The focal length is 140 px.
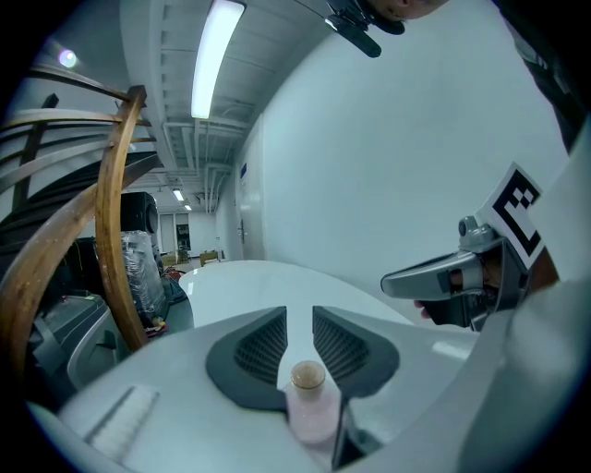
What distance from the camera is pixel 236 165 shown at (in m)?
1.846

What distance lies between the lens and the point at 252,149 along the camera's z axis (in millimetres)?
1280

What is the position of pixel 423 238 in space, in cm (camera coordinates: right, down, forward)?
(34.2, 0.5, 30.3)

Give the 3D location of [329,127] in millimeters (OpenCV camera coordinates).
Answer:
(142, -479, 515)

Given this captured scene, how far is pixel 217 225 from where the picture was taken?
358.8 cm

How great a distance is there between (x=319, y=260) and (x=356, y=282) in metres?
0.212

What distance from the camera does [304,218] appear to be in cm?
71.9

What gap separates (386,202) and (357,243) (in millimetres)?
171

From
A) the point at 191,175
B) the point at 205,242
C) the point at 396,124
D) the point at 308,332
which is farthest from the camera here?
the point at 205,242

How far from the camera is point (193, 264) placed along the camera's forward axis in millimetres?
4216

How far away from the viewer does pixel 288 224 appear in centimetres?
84.4

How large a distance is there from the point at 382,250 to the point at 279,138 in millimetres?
943

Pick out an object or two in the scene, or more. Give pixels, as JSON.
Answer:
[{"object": "small bottle", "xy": [309, 410]}]

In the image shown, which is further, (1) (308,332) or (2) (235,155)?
(2) (235,155)

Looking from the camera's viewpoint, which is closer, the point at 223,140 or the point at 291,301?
the point at 291,301

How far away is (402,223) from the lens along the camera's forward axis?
1.147 ft

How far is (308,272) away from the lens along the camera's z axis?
0.651 metres

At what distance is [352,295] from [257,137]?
4.812 feet
